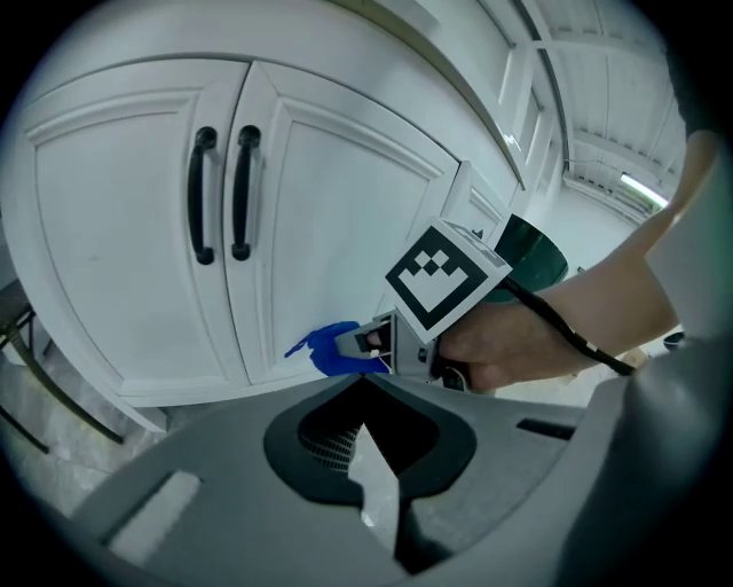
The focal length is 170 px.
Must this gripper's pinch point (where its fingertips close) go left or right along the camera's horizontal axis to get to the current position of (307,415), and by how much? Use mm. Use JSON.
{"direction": "left", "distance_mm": 32}

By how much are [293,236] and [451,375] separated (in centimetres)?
20.6

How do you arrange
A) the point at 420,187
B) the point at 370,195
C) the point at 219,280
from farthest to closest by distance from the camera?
the point at 420,187 > the point at 370,195 > the point at 219,280

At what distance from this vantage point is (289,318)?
238mm

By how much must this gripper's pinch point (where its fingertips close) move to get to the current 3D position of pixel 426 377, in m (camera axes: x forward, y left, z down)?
(0.010, -0.039, 0.014)

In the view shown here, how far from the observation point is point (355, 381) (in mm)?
95

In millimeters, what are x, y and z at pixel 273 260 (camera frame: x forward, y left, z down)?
(180, 105, -34)

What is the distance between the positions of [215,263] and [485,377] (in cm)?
26.8

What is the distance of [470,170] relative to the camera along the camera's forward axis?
0.228 m

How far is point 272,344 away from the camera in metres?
0.247

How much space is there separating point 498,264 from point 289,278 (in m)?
0.212

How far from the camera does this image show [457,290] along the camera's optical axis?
100mm

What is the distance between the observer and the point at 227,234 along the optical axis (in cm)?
13.7

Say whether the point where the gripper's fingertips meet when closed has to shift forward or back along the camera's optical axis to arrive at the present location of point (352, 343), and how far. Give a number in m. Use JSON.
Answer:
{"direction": "forward", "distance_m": 0.069}

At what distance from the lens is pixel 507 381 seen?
99 millimetres

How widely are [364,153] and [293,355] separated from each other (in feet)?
1.077

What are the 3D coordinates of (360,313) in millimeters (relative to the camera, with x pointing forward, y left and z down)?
(315, 10, 43)

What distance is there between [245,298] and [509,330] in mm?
260

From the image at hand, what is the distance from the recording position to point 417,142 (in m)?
0.176

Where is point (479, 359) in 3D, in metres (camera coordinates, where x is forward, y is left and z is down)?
(0.107, -0.083, 0.050)

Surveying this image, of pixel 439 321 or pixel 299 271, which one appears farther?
pixel 299 271

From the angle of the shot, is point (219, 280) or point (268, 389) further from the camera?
point (268, 389)

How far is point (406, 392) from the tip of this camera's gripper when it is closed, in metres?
0.033

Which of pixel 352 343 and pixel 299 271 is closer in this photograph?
pixel 352 343

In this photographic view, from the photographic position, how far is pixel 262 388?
0.984 ft

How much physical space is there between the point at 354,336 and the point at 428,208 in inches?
8.82

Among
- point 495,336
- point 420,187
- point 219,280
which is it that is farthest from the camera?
point 420,187
